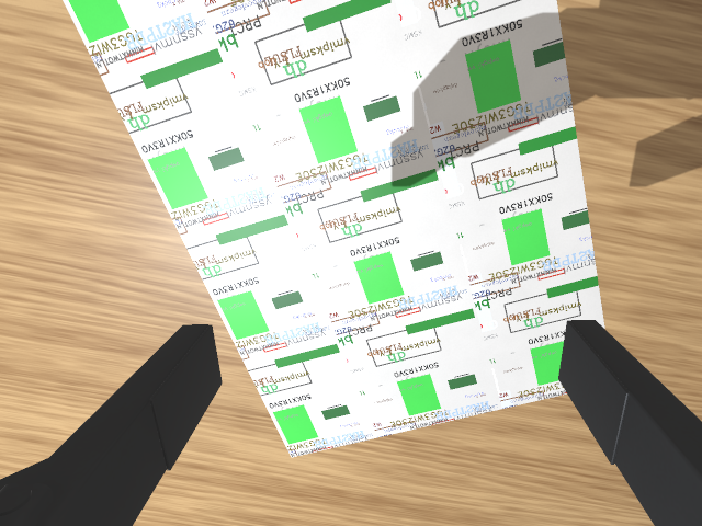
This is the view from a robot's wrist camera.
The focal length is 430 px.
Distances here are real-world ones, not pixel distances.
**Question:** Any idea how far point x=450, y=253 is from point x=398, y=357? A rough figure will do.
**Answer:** 3 inches

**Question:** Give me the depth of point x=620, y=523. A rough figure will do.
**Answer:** 11 inches

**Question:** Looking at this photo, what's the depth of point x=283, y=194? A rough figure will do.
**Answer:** 9 inches

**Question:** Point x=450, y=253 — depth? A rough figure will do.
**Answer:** 9 inches

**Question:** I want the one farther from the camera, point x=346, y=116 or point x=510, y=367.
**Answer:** Point x=510, y=367

